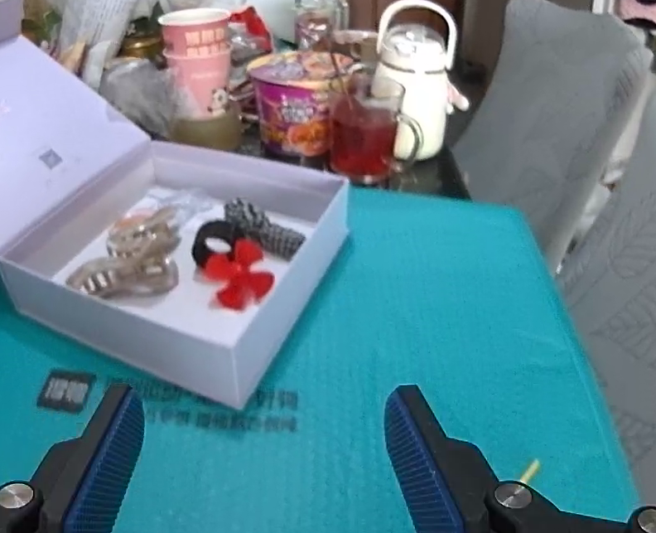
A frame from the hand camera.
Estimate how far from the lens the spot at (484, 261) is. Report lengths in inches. around 17.6 in
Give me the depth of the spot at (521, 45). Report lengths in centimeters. around 86.5 cm
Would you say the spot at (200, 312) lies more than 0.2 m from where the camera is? yep
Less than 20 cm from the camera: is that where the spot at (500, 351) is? nope
